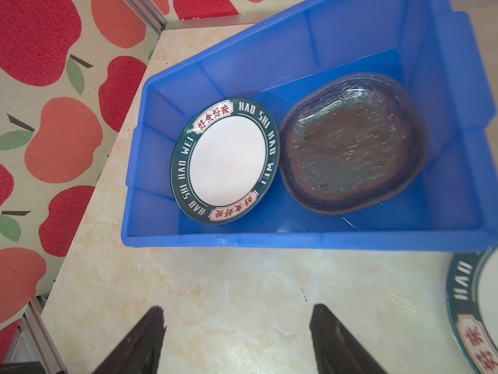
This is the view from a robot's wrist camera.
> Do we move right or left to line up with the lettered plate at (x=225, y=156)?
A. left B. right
A
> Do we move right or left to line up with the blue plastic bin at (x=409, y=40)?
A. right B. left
A
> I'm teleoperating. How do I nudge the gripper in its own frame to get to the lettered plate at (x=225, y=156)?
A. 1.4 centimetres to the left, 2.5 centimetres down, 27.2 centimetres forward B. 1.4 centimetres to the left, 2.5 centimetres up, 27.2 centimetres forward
A
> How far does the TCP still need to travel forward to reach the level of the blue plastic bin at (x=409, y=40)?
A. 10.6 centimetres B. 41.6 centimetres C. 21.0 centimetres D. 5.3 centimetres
C
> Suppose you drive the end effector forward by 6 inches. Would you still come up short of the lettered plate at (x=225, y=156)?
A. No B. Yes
B
